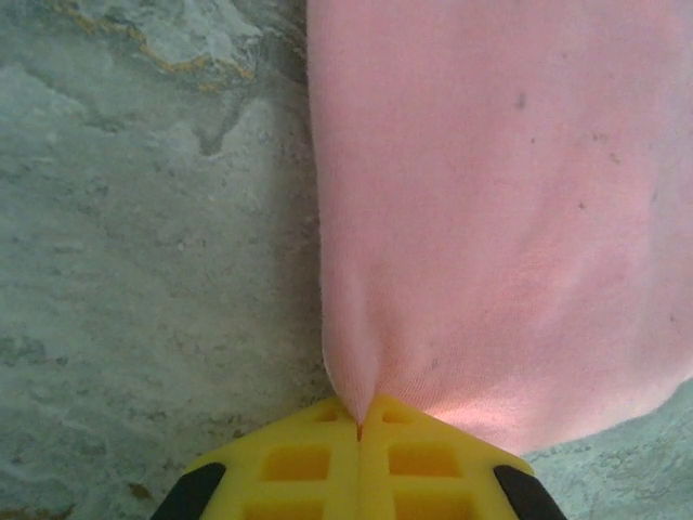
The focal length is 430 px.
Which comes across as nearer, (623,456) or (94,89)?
(94,89)

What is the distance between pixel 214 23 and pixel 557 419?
0.437 feet

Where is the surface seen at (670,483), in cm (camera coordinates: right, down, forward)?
(13.4, 9.4, 17.7)

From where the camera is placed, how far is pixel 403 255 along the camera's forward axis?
9.4cm

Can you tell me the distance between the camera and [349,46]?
0.080 metres

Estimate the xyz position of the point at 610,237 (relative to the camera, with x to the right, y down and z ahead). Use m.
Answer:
(0.076, -0.007, 0.123)

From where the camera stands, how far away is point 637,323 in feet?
0.450

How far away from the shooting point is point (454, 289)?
0.333 ft

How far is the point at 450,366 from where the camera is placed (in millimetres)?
103

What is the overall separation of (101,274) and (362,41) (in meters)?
0.062

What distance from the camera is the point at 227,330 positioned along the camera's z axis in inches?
3.09

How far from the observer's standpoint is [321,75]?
0.258 feet

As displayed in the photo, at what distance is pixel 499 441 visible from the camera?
0.117 metres

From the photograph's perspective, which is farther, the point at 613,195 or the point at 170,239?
the point at 613,195

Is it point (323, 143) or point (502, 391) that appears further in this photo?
point (502, 391)

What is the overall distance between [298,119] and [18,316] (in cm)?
5.5

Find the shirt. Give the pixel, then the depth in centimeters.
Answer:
[509,216], 10.5 centimeters

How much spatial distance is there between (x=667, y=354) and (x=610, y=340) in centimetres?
3.5
